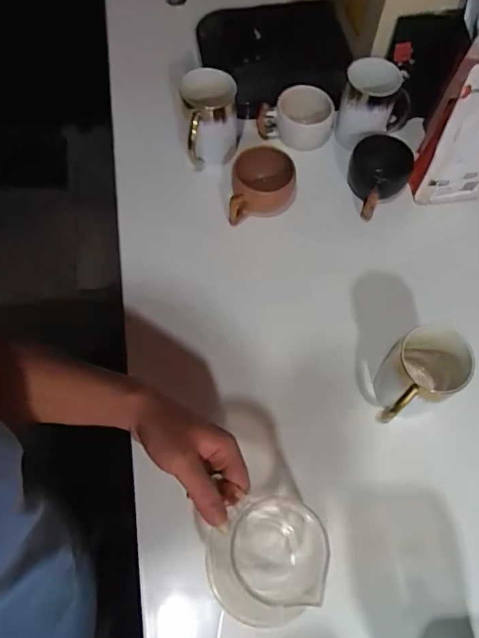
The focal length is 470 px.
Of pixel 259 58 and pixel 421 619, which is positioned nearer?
pixel 421 619

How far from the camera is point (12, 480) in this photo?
0.988 feet

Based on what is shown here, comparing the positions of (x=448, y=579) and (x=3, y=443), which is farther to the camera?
(x=448, y=579)

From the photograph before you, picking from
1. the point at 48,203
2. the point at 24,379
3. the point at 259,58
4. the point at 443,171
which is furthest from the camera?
the point at 48,203

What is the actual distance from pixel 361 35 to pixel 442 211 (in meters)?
0.29

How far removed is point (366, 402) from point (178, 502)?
24.4 centimetres

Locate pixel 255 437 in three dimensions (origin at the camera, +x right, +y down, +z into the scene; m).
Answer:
(0.018, 0.128, 0.509)

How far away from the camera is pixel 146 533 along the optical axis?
469 mm

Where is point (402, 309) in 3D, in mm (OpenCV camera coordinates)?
(216, -13, 610)

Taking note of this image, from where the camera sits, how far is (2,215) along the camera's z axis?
177.4 cm

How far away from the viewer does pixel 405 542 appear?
460 mm

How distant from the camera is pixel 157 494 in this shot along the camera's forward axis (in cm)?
47.0

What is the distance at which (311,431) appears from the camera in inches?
22.40

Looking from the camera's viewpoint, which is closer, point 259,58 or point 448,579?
point 448,579

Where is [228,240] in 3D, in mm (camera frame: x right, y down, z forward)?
(-15, -119, 715)

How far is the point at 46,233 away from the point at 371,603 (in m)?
1.75

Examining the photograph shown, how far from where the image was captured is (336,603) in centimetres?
45.4

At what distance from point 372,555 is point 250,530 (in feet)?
0.41

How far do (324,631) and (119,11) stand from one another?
935 millimetres

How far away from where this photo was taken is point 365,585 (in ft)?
1.49

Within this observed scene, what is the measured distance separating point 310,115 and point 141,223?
0.995ft

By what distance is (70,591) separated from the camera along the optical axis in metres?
0.39

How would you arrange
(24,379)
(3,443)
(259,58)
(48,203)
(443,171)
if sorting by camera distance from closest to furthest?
(3,443) → (24,379) → (443,171) → (259,58) → (48,203)
